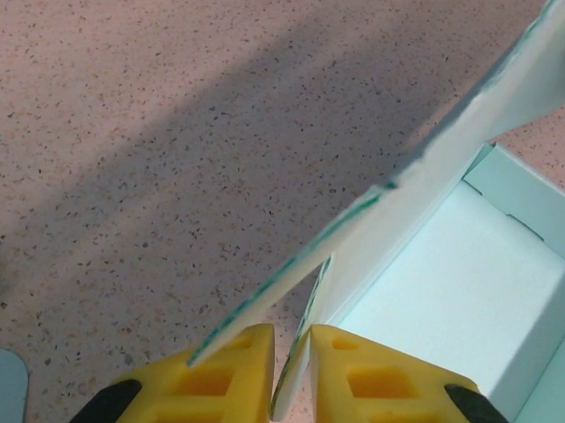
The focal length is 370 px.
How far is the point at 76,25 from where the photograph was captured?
0.294 m

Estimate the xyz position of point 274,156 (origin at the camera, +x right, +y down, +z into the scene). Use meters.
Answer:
(-0.006, -0.038, 0.256)

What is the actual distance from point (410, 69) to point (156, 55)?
0.206m

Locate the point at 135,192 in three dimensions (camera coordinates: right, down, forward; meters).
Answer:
(-0.092, -0.012, 0.234)

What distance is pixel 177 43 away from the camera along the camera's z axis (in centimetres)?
29.5

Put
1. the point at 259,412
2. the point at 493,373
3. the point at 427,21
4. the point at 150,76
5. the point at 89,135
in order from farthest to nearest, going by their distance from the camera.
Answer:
the point at 427,21, the point at 150,76, the point at 89,135, the point at 493,373, the point at 259,412

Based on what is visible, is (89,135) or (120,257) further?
(89,135)

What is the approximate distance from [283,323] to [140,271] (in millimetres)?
86

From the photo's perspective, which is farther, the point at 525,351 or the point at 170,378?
the point at 525,351

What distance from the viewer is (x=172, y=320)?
20.2 cm

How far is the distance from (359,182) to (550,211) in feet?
0.374

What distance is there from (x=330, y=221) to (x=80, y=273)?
5.87 inches

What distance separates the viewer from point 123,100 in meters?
0.265

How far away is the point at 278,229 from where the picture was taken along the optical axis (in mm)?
232

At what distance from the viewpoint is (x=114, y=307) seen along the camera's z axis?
20.2 centimetres

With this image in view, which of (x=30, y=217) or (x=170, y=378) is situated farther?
(x=30, y=217)

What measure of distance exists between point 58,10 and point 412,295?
345mm

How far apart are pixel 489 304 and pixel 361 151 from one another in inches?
5.01

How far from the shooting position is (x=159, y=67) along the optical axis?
0.283 metres

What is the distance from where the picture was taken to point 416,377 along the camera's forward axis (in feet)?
0.213

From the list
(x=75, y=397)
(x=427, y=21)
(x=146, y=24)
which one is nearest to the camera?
(x=75, y=397)

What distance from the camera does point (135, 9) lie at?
309 mm

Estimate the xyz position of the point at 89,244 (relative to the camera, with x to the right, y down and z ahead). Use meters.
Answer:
(-0.112, 0.019, 0.216)
